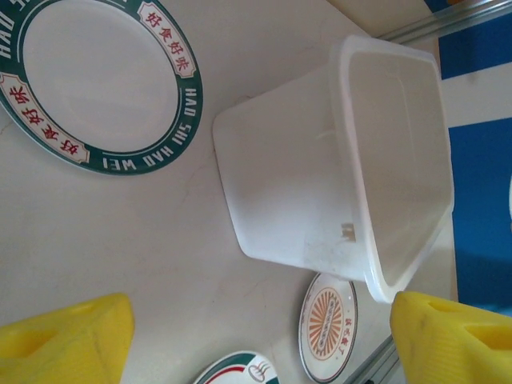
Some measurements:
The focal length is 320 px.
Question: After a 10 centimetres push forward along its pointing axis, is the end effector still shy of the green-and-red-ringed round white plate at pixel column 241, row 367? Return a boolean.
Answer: True

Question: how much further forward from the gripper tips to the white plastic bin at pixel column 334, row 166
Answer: 17.3 centimetres.

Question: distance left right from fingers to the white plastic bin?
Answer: Right 6.1 centimetres.

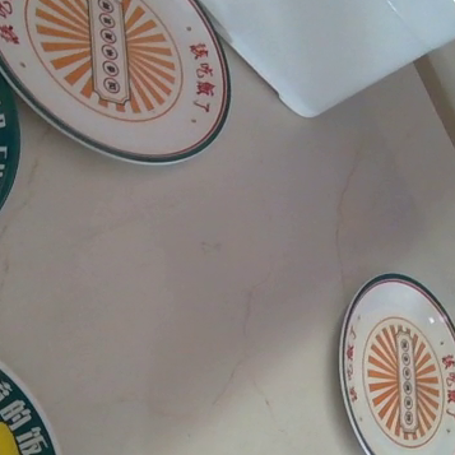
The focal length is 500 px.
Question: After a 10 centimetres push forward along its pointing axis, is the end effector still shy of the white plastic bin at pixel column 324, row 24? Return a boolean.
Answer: True

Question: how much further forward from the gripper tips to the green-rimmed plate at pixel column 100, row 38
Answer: 30.0 centimetres.

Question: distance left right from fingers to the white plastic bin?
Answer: Right 4.5 centimetres.

